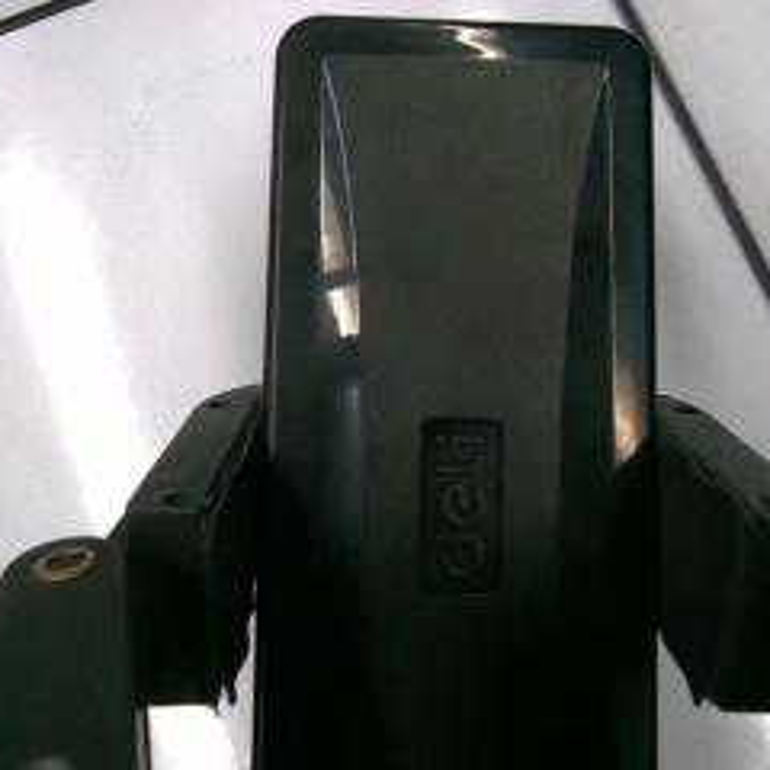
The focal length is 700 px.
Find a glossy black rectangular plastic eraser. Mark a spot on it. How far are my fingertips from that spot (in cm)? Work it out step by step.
Where the fingertips would meet: at (426, 425), depth ≈ 11.2 cm
Glossy black rectangular plastic eraser: at (460, 547), depth ≈ 7.5 cm
Forward = object depth − fingertip depth = 7.5 − 11.2 = -3.7 cm
Right of the fingertips ≈ 0.1 cm
Down from the fingertips ≈ 1.1 cm
Distance = √(forward² + right² + down²) = √((-3.7)² + 0.1² + 1.1²) = 3.9 cm
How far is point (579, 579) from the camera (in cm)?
7.5
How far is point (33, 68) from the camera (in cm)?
14.9
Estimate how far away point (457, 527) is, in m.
0.08
